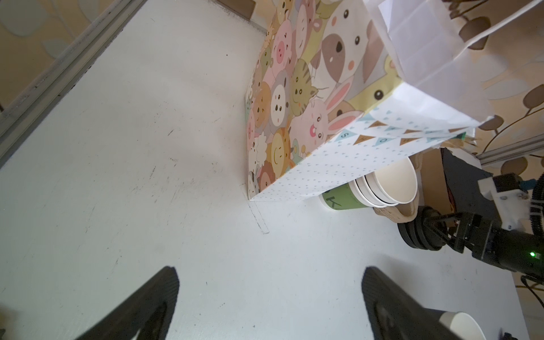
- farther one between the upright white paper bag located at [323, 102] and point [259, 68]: point [259, 68]
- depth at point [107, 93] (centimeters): 29.8
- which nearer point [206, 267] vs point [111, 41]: point [206, 267]
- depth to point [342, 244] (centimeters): 36.8
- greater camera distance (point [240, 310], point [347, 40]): point [240, 310]
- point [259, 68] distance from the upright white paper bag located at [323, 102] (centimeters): 19.3
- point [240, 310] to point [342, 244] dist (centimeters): 21.3
